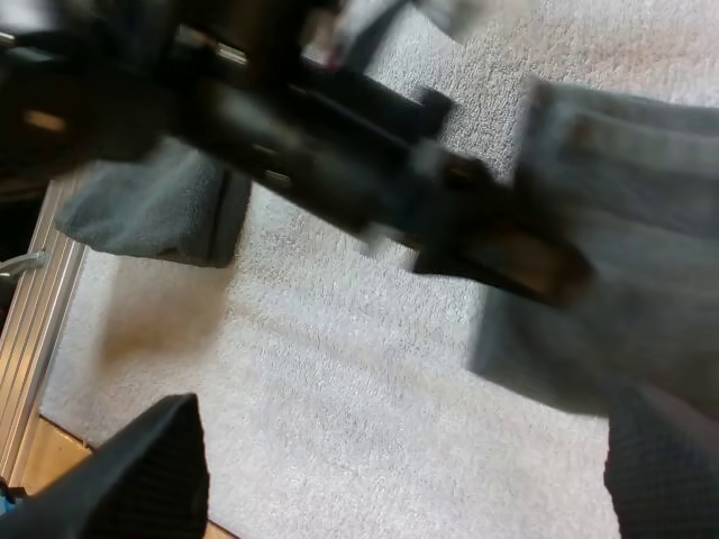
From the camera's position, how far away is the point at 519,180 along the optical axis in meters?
0.416

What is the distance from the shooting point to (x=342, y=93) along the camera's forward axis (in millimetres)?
250

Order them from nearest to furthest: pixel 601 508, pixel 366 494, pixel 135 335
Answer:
pixel 601 508
pixel 366 494
pixel 135 335

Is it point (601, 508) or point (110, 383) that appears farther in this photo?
point (110, 383)

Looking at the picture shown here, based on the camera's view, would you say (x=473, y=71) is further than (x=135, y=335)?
No

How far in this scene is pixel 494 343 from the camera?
0.399m

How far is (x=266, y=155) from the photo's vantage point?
253 millimetres

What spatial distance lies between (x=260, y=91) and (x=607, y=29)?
25.7 cm

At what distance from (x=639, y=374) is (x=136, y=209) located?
15.30 inches

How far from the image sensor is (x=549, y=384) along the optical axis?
1.244ft

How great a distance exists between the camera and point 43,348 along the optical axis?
0.644 metres

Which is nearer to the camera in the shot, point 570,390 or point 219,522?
point 570,390

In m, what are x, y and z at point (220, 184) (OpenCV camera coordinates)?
(-0.112, -0.073, 0.525)

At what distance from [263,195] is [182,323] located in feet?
0.411

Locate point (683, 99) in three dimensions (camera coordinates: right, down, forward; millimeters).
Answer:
(171, -98, 373)

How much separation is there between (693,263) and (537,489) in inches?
5.67

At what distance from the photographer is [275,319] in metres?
0.504

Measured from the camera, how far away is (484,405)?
399mm

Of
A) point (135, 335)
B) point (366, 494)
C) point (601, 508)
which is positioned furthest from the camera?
point (135, 335)

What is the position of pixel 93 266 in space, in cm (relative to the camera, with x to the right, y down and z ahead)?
(-25.5, -1.2, 64.1)

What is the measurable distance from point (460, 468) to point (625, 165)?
19.5 centimetres

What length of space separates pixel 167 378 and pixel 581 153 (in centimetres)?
36.1

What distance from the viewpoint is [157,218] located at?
521 millimetres
